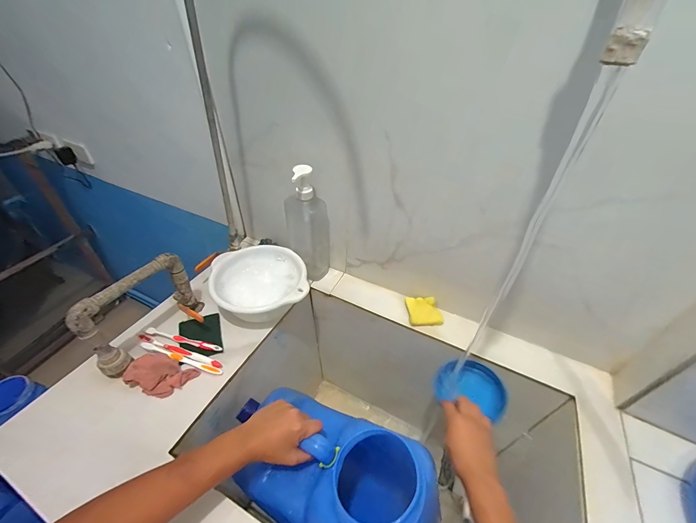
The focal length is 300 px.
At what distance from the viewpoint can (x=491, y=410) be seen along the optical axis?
0.521 m

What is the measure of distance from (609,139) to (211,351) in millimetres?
760

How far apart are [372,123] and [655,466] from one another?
28.39 inches

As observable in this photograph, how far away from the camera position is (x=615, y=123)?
0.414 meters

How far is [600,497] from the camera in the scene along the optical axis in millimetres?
439

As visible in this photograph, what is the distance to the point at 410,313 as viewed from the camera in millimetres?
669

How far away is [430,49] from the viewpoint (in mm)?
452

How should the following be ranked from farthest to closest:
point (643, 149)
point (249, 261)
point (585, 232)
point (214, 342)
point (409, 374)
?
point (409, 374) > point (249, 261) > point (214, 342) > point (585, 232) > point (643, 149)

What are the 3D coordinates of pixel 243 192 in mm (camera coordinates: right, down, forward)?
(-285, -189, 810)

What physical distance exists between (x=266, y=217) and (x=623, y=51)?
0.721 metres

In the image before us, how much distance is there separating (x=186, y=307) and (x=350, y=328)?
0.438m

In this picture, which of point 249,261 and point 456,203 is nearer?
point 456,203

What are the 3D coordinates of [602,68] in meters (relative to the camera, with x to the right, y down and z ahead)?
(0.332, -0.251, 0.388)

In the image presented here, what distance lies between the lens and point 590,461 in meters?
0.475

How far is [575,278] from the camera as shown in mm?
516

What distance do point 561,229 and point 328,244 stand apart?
45.8cm

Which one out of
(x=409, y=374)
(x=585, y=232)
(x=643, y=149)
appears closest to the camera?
(x=643, y=149)

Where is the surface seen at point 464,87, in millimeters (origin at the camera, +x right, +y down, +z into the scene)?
(183, -271, 465)

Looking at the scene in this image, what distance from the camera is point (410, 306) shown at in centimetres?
68.0

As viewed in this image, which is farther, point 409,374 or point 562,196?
point 409,374

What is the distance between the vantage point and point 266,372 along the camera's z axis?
70.8cm

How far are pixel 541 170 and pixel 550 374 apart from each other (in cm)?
41.1

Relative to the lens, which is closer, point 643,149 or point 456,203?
point 643,149
